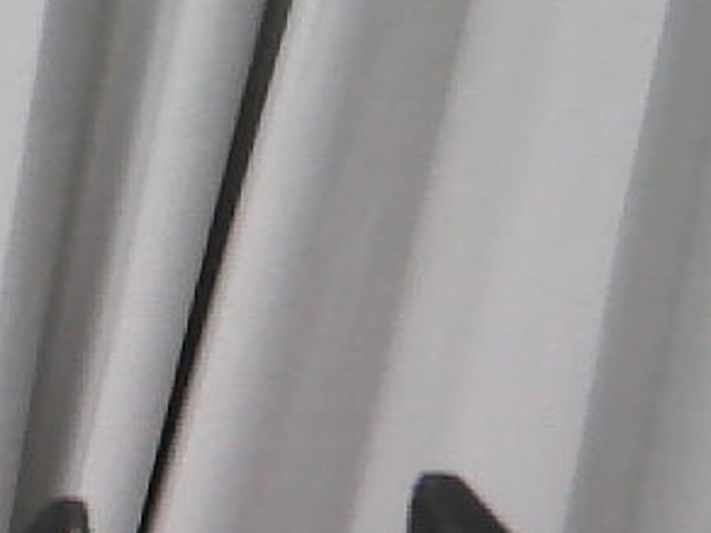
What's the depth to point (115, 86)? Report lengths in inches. About 25.2 inches from the camera.
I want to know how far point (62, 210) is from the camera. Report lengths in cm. 63.4 centimetres, roughly.
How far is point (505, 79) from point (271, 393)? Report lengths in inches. Best guess: 8.3 inches.
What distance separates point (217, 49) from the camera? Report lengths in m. The camera is 0.615 metres from point (217, 49).
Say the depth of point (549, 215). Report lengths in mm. About 650 millimetres.
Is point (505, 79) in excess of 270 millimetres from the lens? Yes.
